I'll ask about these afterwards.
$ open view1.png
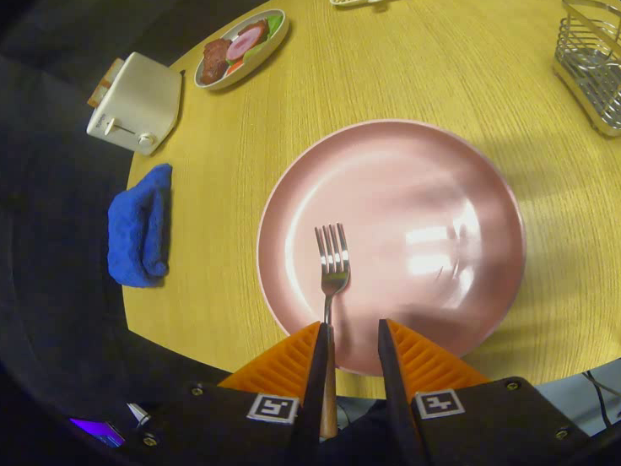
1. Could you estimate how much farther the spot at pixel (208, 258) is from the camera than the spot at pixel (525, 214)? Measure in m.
0.171 m
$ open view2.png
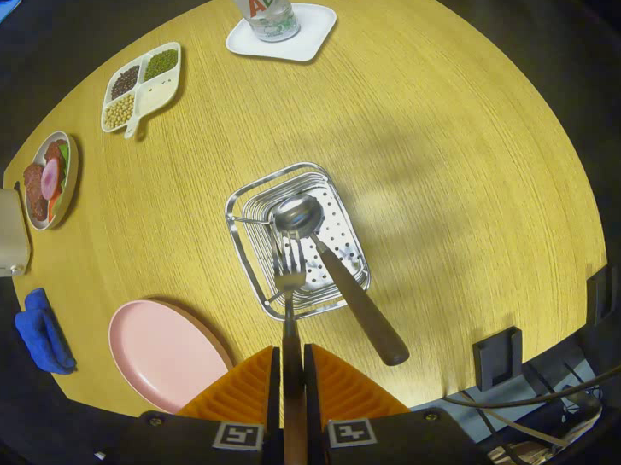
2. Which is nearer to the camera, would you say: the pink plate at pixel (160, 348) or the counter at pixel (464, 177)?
the counter
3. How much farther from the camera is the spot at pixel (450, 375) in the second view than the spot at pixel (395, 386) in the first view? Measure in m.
0.157 m
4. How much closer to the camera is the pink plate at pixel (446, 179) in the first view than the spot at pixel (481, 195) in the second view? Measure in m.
0.065 m
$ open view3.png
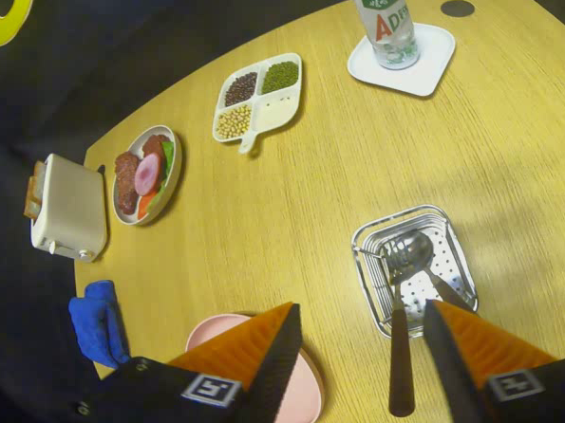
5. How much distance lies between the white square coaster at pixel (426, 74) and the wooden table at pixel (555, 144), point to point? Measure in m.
0.190 m
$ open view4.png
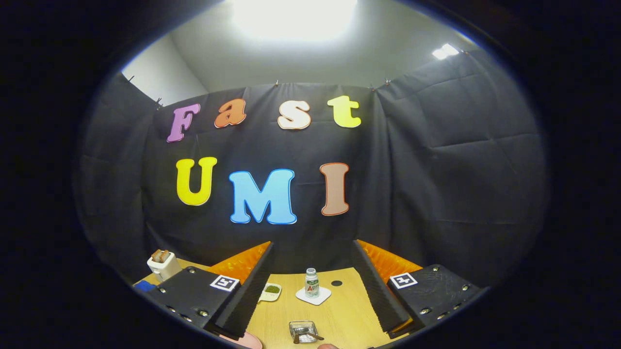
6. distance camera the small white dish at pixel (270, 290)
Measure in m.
0.531 m
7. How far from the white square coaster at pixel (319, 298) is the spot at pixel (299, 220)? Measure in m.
0.452 m
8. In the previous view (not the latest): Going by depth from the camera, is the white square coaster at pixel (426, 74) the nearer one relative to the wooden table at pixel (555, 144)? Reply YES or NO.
NO
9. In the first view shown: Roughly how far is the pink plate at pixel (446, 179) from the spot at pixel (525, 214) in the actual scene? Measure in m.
0.067 m
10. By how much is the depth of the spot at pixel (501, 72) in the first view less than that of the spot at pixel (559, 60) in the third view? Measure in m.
0.070 m
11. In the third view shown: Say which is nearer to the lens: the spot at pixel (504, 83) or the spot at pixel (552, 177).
the spot at pixel (552, 177)
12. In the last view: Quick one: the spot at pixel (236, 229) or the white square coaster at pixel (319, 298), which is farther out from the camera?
the spot at pixel (236, 229)
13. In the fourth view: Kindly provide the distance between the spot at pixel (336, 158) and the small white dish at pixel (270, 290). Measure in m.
0.827 m
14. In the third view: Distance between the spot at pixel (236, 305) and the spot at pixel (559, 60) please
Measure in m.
0.563 m
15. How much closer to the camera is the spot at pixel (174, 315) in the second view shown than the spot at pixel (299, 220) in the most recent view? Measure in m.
0.465 m
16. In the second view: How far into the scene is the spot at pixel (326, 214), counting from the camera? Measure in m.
0.265 m
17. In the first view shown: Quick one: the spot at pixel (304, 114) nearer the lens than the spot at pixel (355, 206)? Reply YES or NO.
NO
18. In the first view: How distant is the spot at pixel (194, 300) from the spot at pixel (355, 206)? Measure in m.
0.257 m
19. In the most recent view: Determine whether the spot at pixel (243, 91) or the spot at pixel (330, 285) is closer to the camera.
the spot at pixel (330, 285)
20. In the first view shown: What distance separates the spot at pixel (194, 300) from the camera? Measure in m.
0.333 m
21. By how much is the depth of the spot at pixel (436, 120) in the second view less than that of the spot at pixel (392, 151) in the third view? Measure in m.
0.077 m
